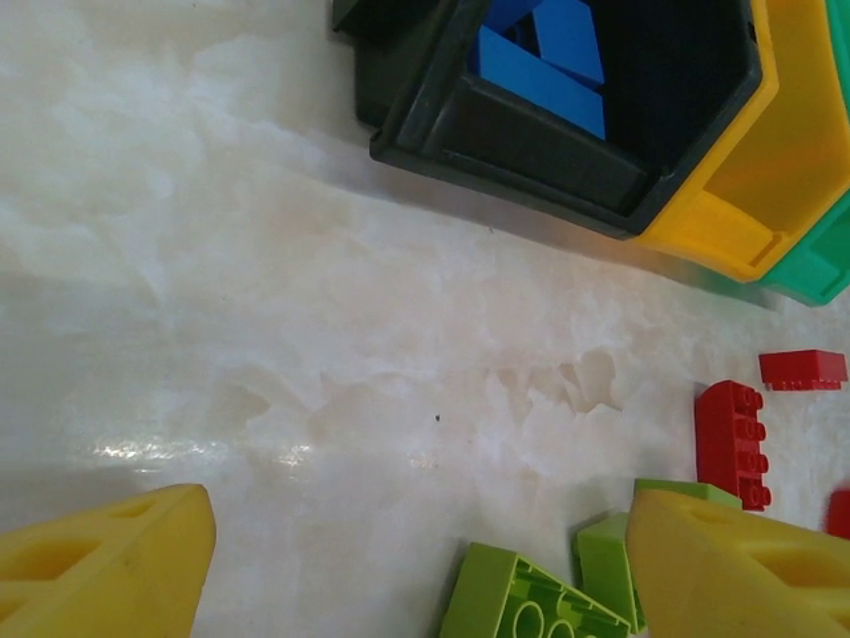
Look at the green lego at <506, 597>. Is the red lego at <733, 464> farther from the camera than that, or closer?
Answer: farther
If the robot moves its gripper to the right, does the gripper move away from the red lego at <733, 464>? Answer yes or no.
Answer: no
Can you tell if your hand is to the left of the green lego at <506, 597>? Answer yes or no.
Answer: yes
